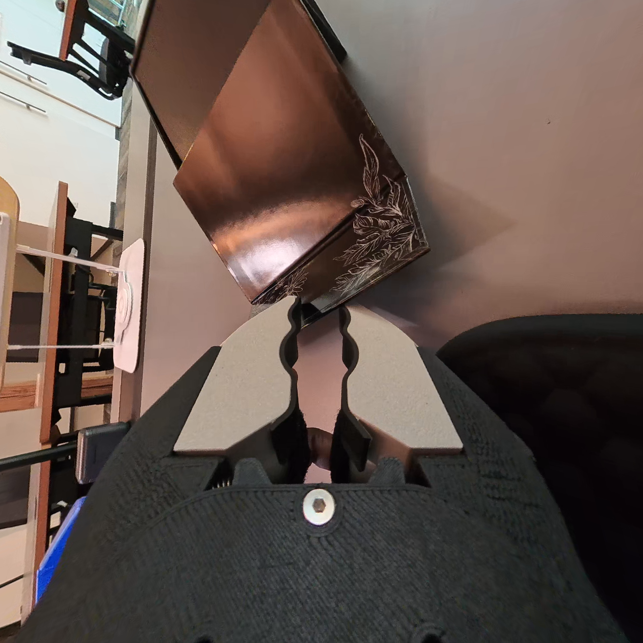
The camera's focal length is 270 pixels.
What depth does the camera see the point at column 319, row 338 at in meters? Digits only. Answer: 0.17
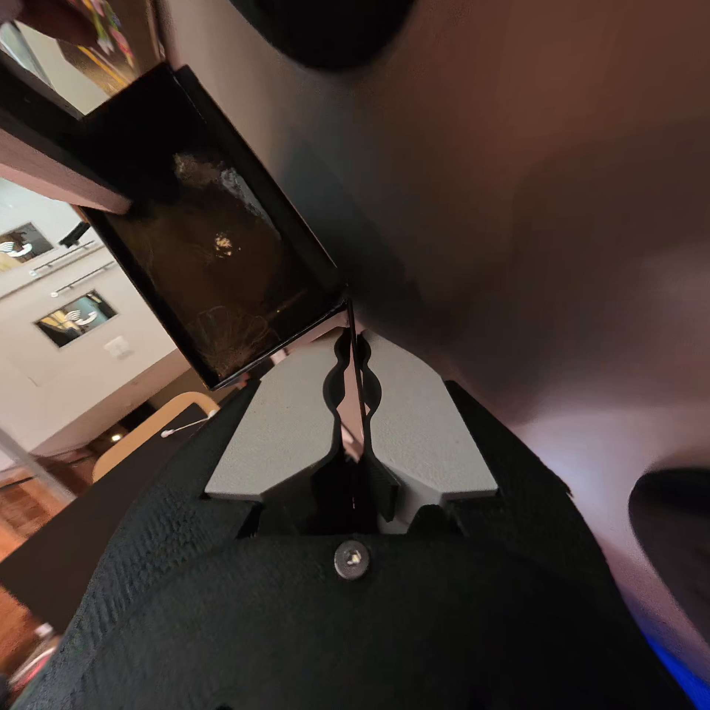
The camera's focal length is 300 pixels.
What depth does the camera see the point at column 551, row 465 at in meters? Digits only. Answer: 0.18
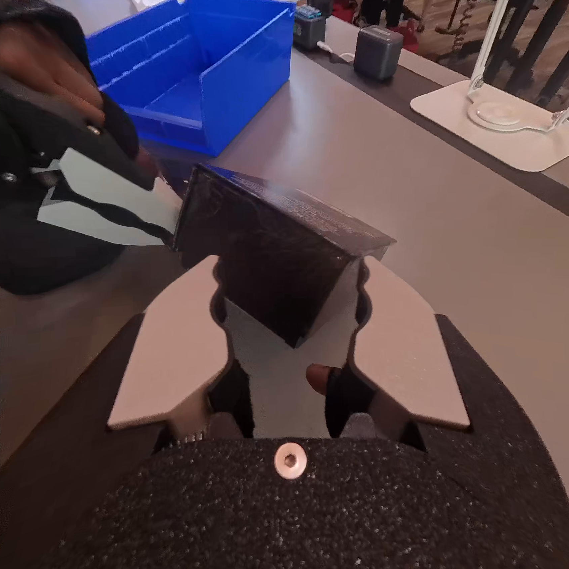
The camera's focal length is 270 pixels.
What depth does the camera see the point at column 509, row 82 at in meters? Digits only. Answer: 1.44
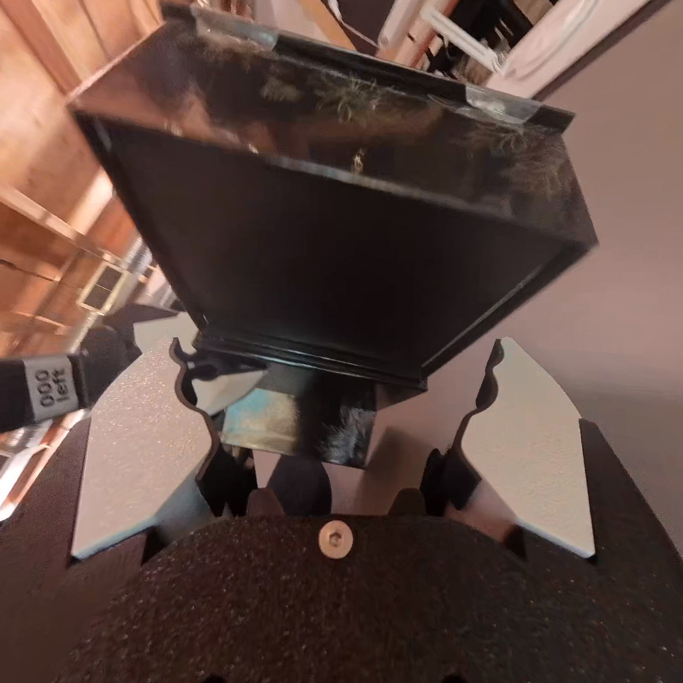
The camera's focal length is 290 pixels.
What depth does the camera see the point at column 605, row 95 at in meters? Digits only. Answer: 0.22
